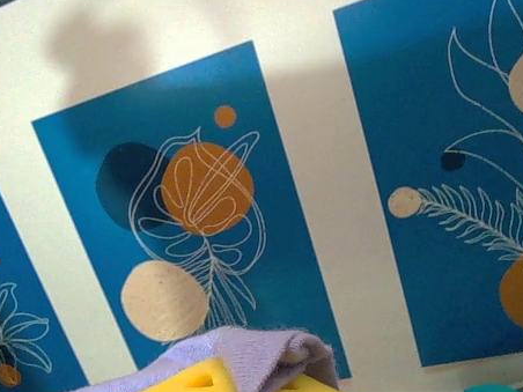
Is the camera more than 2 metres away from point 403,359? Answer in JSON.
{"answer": false}
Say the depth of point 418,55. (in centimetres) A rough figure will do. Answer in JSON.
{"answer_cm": 67}
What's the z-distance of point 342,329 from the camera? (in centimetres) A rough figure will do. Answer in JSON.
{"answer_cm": 80}
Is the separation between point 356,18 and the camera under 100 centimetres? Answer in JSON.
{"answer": true}
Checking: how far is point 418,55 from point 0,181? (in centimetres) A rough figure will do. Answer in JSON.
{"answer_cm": 75}
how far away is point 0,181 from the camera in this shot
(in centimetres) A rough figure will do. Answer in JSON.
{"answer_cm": 82}
